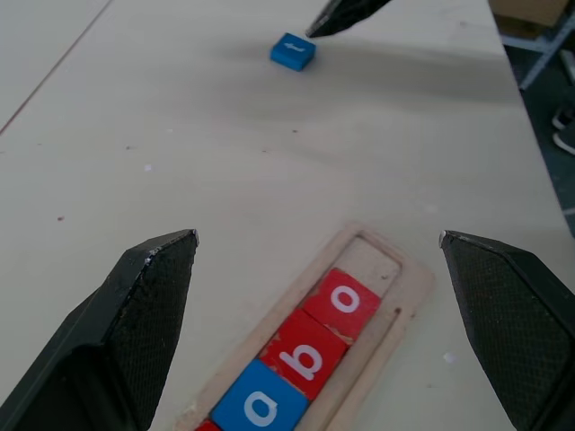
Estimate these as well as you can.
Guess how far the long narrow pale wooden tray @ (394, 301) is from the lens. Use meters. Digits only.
0.19
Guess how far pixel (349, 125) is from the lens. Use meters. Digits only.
0.26
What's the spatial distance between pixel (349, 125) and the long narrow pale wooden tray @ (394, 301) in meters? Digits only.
0.13
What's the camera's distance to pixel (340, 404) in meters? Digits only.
0.16
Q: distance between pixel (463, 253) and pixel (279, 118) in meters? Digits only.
0.19
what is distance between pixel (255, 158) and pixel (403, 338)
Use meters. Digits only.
0.14
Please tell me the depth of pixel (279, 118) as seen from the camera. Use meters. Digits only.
0.26
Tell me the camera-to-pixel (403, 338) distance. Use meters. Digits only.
0.18
